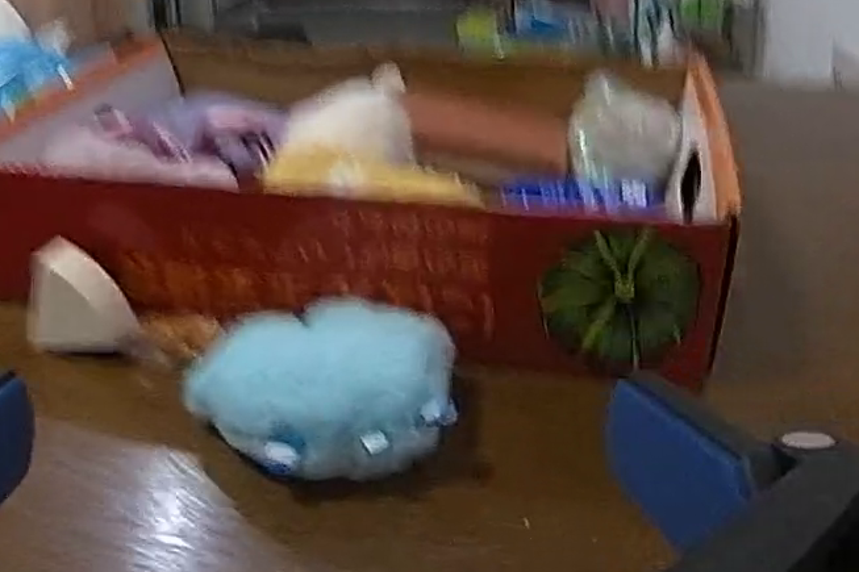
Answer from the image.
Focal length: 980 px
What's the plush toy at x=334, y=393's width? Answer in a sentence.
For the plush toy at x=334, y=393, the width is 8.9 centimetres.
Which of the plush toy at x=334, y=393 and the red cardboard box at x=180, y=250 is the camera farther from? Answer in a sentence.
Comparing the plush toy at x=334, y=393 with the red cardboard box at x=180, y=250, the object at greater depth is the red cardboard box.
